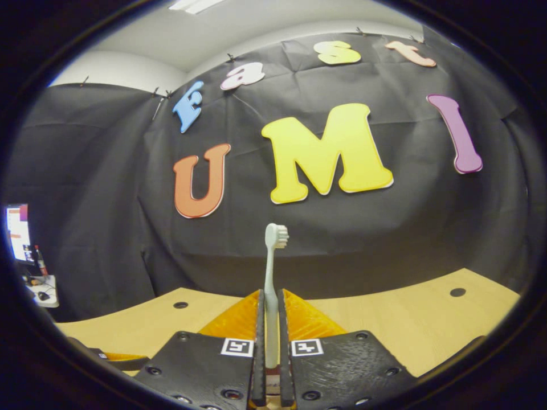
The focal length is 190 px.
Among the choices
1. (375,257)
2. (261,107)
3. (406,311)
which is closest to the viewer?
(406,311)

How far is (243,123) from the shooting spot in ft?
2.18

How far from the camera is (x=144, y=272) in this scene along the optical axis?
752 mm

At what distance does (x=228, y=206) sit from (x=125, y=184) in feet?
2.41

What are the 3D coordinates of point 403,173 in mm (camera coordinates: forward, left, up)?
(414, -363, 104)

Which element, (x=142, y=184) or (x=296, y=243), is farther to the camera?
(x=142, y=184)

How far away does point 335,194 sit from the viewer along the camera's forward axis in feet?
1.63

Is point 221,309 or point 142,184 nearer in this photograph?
point 221,309

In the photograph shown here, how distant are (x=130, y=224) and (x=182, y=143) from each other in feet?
1.89

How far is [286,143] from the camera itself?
569 mm

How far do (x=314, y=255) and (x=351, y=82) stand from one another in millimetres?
722

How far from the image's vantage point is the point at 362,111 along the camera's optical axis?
1.560 ft

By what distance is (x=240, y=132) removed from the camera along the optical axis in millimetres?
664

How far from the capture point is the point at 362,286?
1.501 feet

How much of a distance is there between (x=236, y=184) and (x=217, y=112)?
1.497 ft

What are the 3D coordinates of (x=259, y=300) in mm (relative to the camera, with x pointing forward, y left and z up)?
(111, 10, -75)

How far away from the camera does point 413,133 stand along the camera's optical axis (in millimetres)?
391

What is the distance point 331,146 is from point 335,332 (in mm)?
542

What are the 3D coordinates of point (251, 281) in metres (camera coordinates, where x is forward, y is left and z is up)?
(0.568, 0.075, -0.293)

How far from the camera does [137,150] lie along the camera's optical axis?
885 mm

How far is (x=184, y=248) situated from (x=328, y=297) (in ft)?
1.96

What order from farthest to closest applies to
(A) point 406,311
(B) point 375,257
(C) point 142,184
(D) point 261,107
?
(C) point 142,184
(D) point 261,107
(B) point 375,257
(A) point 406,311

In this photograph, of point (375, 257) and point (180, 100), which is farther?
point (180, 100)
